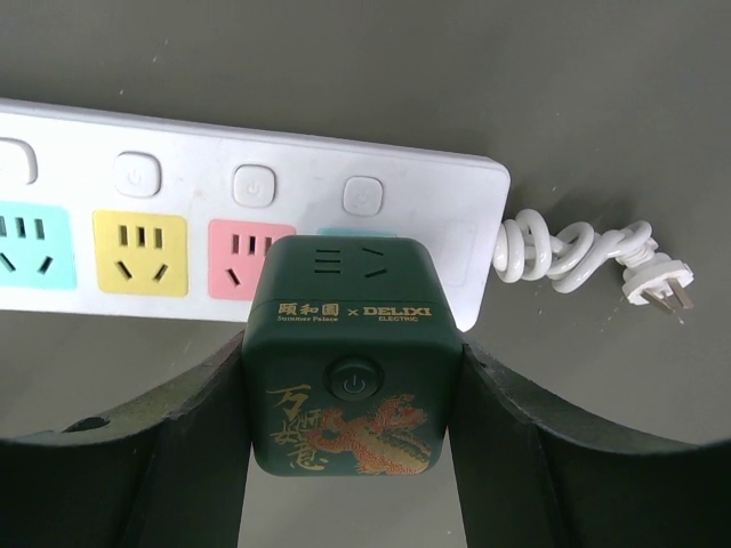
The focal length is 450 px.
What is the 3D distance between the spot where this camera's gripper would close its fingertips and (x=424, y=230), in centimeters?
6.0

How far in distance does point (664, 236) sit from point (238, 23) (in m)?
0.226

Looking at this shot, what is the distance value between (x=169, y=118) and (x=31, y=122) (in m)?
0.046

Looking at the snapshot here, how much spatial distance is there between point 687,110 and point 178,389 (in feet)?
0.795

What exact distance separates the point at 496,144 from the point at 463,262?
0.185 ft

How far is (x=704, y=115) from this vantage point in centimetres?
20.8

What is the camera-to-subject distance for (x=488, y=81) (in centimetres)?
19.0

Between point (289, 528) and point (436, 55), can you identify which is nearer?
point (436, 55)

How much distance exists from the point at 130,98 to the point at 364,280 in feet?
0.407

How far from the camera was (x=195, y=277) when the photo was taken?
0.176 metres

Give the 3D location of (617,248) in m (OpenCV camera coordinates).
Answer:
(0.120, -0.014, 0.211)

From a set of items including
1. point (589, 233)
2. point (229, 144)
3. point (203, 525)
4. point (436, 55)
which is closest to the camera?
point (203, 525)

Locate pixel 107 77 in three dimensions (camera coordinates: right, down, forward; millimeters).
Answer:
(-99, -77, 170)

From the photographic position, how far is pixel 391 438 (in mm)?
124

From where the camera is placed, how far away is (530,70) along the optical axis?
0.624 ft

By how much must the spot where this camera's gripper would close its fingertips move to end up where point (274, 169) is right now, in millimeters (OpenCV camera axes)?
(-30, -60, 16)

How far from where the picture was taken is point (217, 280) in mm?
177

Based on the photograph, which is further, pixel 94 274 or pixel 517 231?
pixel 517 231

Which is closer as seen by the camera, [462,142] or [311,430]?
[311,430]

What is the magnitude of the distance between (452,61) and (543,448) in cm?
16.5

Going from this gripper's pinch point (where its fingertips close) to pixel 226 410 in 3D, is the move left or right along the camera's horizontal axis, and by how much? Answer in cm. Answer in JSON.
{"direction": "left", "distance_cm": 2.8}

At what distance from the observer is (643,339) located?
0.838 feet

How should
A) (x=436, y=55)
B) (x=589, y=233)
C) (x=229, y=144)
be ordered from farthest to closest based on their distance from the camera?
(x=589, y=233) → (x=436, y=55) → (x=229, y=144)

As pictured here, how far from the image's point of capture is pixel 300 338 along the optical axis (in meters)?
0.109

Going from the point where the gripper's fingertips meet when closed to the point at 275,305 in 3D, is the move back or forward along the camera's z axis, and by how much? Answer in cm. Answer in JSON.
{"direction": "back", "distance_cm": 3.1}

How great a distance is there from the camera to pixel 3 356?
20.8 centimetres

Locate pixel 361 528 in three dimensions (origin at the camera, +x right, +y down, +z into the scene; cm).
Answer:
(-0.3, 16.1, 28.5)
